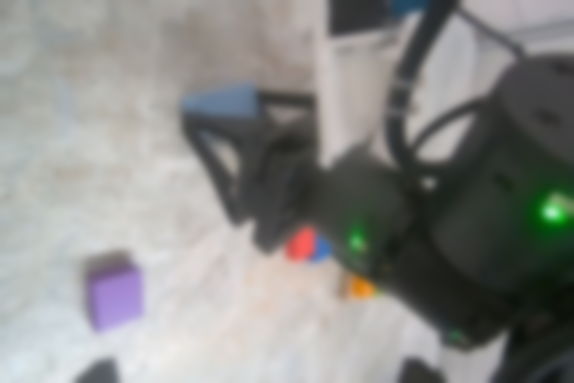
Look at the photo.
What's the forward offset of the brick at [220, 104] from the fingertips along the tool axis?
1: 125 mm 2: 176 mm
2
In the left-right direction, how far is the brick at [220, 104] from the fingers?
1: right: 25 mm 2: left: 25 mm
2
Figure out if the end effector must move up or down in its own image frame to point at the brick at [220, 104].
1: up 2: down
1
